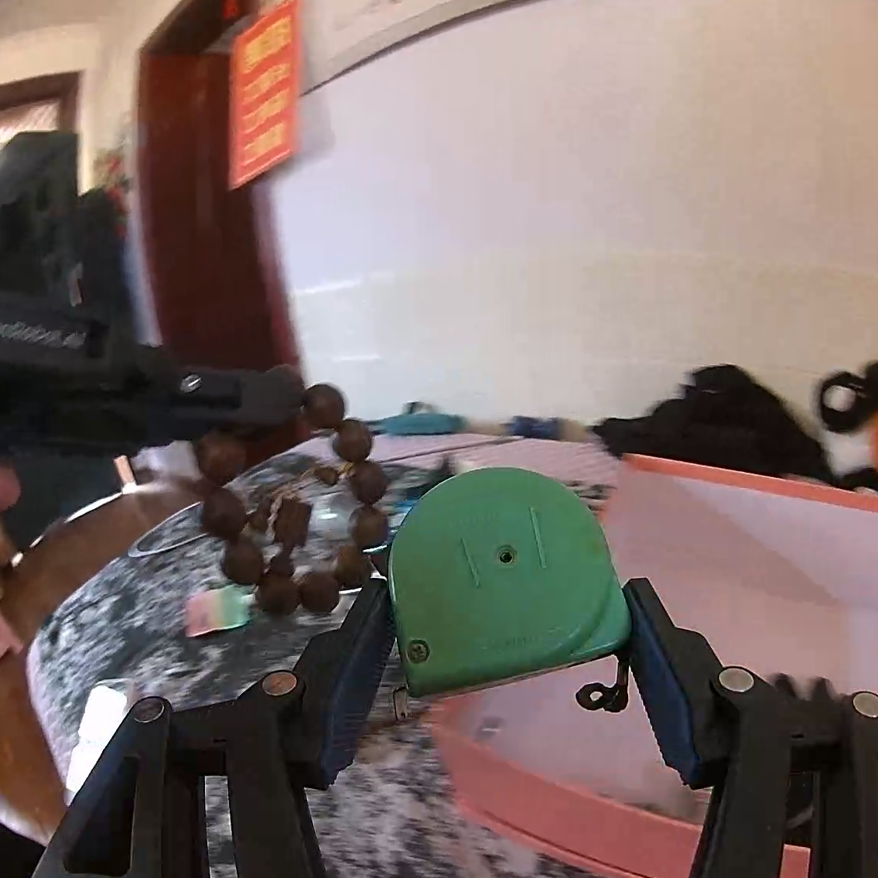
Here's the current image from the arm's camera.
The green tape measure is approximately 51 mm in width.
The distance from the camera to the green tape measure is 106 mm.
